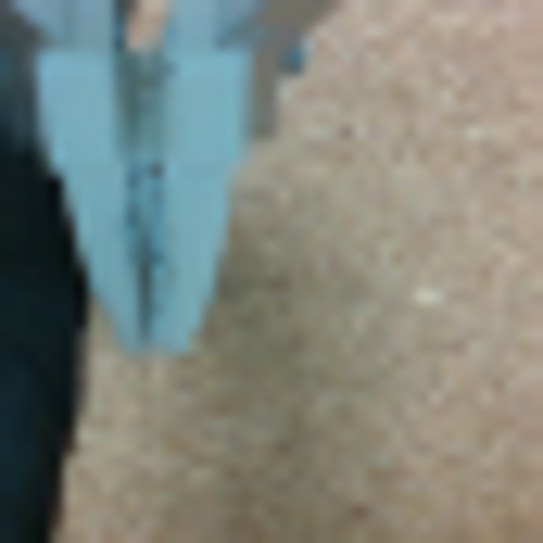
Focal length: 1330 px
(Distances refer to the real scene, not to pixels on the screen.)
A straight line from the point at column 334, row 347 to the point at column 296, row 448 would be 31 millimeters long.
In camera coordinates, the point at column 296, row 448 has a depth of 324 millimeters.
The camera depth at the point at column 359, row 6 is 420 millimeters.
